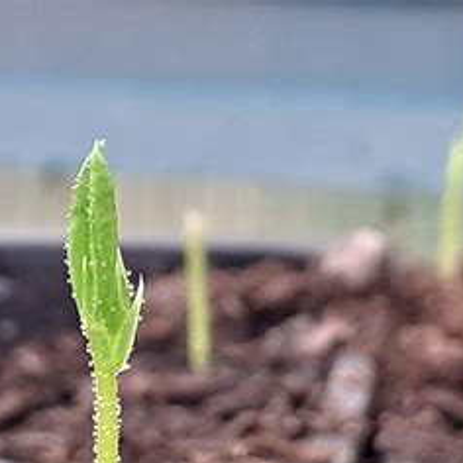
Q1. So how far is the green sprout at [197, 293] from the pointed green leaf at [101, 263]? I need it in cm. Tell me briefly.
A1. Around 9.9 cm.

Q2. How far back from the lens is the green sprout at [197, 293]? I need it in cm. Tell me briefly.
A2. It's about 26.9 cm away.

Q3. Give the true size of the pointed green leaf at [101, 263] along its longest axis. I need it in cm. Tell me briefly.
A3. It comes to about 1.6 cm.

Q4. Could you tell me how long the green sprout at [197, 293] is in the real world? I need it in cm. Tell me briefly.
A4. I make the green sprout at [197, 293] about 1.8 cm.

